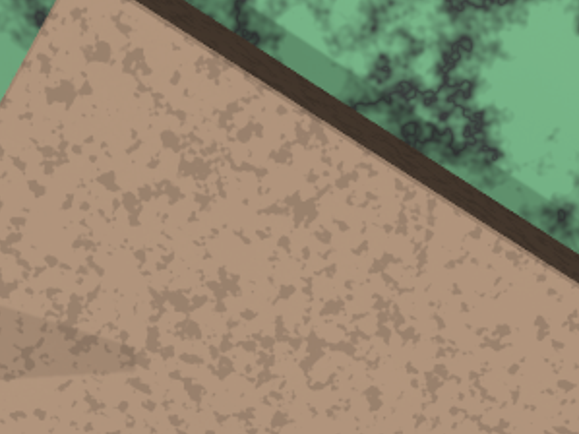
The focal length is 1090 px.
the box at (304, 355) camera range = 24 cm
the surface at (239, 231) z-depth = 24 cm
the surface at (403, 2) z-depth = 26 cm
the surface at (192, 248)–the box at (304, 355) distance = 3 cm
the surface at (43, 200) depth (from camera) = 24 cm
